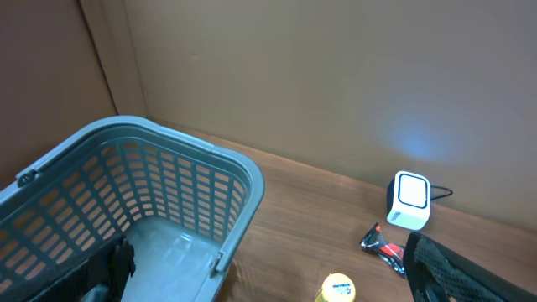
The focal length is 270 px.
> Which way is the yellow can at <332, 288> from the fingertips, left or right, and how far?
Right 11.2 cm.
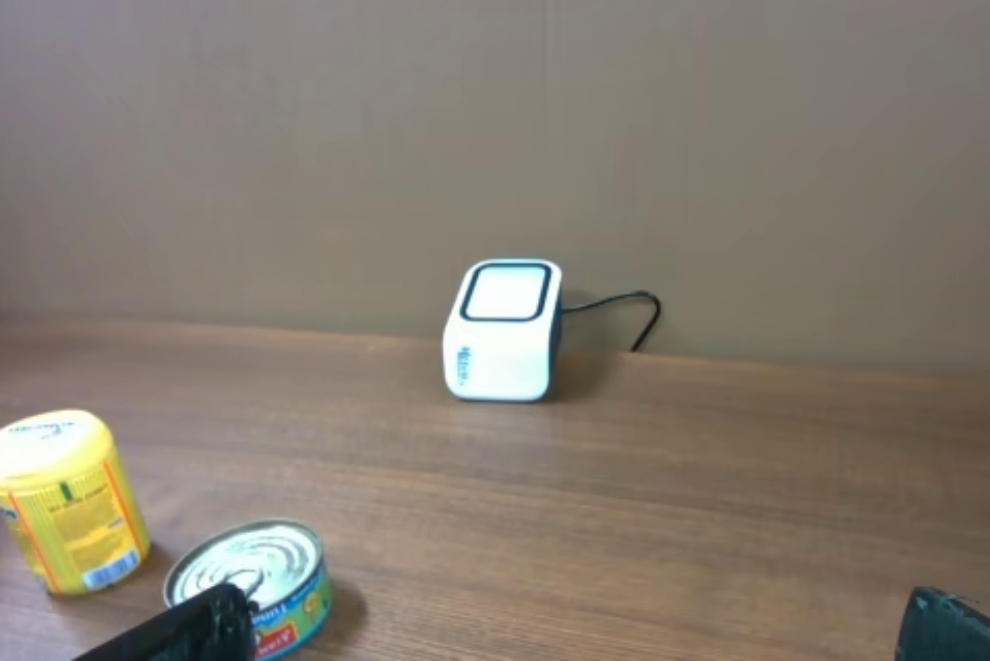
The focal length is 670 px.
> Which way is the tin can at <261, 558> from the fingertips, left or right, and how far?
Left 16.1 cm.
